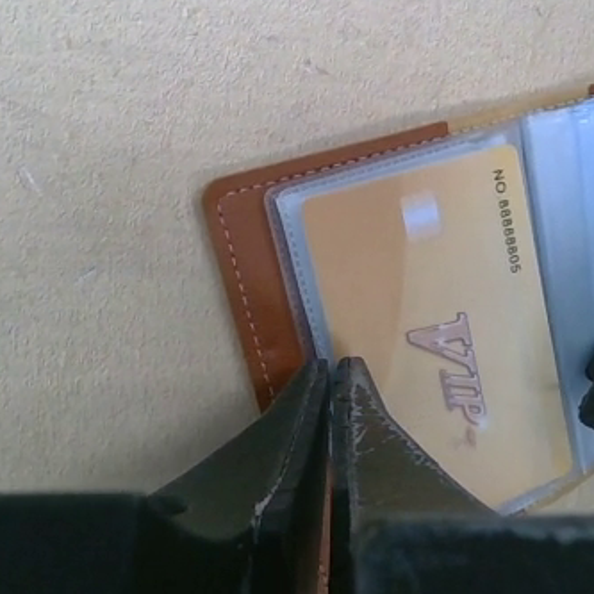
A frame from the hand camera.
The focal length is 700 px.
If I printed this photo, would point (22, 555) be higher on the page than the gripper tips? no
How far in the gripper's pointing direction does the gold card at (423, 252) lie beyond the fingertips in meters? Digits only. 0.026
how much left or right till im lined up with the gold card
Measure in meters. right by 0.020
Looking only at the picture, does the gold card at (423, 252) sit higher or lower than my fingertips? higher
